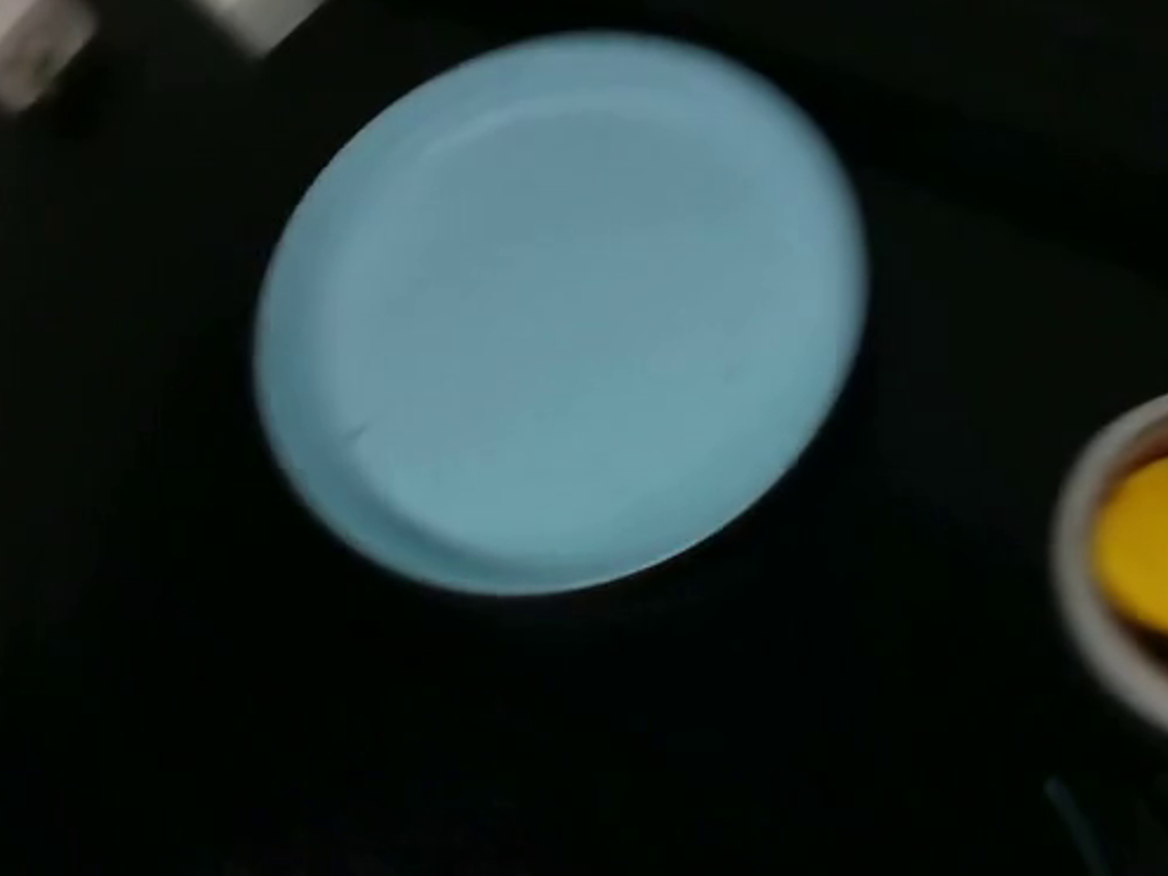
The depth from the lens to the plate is 44.3 cm.
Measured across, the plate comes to 19.2 cm.
